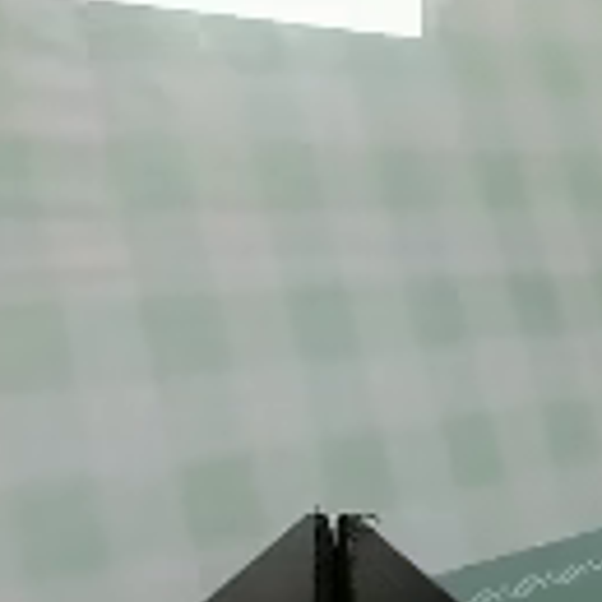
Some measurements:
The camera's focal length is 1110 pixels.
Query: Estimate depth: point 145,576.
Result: 46.6cm or so.
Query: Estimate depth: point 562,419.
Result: 63.2cm or so.
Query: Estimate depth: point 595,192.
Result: 71.4cm or so.
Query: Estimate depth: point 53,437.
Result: 46.5cm or so.
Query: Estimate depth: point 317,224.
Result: 57.9cm or so.
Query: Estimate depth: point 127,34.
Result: 55.4cm or so.
